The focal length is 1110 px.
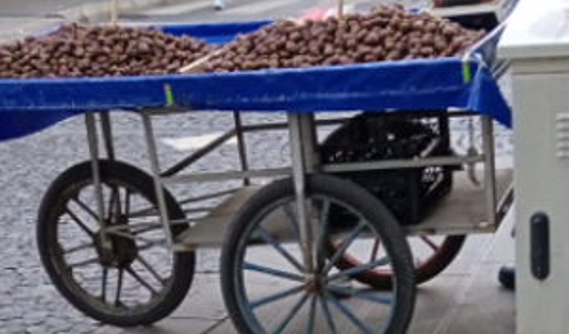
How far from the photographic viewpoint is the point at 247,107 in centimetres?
388

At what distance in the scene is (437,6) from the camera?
15.4 feet

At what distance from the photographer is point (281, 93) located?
3.80 metres

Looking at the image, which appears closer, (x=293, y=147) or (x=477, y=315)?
(x=293, y=147)

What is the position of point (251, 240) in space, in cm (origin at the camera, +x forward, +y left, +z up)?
(417, 12, -27)

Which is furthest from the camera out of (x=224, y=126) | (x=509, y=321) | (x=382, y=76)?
(x=224, y=126)

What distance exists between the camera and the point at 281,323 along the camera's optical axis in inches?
169

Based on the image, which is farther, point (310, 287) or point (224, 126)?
point (224, 126)

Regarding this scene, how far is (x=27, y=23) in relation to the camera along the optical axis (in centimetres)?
1455

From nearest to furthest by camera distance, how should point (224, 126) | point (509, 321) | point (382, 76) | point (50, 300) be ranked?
point (382, 76), point (509, 321), point (50, 300), point (224, 126)

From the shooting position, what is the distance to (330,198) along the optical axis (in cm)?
399

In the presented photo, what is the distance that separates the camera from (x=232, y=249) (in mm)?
4090

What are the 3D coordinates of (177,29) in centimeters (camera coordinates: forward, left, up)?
(524, 49, 64)

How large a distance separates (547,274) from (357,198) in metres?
0.77

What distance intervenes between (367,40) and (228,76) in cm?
52

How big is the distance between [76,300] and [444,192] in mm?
1685

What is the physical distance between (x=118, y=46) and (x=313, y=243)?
3.51 ft

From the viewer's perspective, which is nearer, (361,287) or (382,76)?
(382,76)

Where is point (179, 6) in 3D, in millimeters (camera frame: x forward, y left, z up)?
(17030, 1567, 2405)

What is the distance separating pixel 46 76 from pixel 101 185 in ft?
2.21

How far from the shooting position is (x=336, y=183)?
396 centimetres

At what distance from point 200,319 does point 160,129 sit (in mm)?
3930

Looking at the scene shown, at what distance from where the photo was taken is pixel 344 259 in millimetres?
5021
